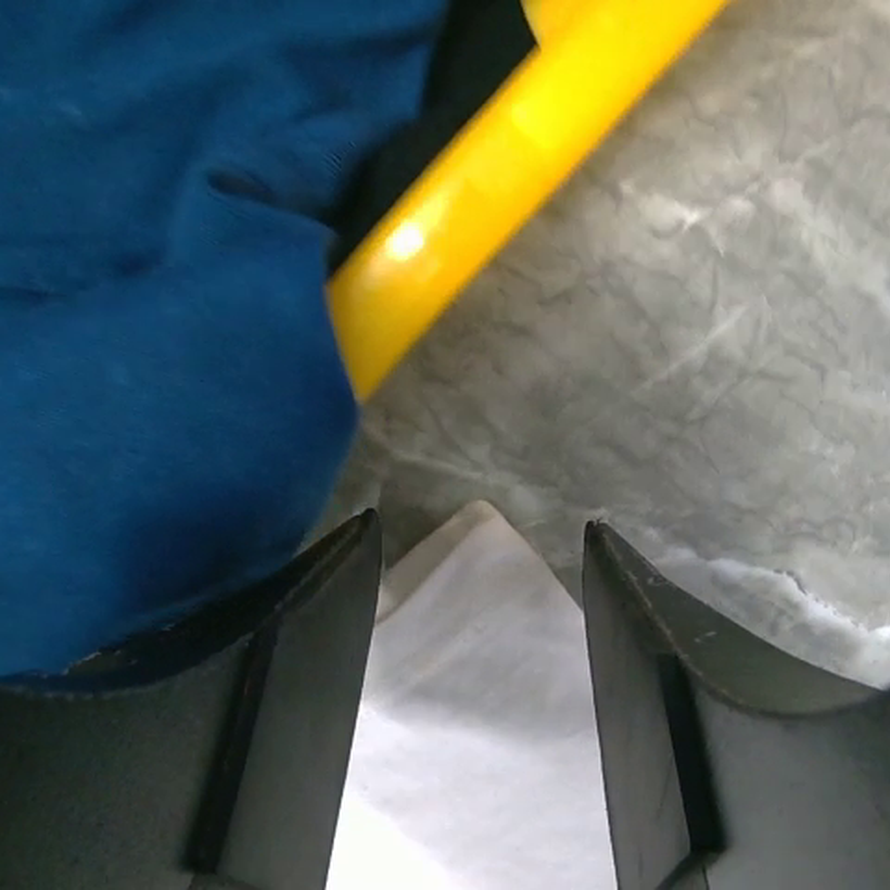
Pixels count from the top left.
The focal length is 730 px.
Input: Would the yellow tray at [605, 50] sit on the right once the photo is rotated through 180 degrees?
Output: no
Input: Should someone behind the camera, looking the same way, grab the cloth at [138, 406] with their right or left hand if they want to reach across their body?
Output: right
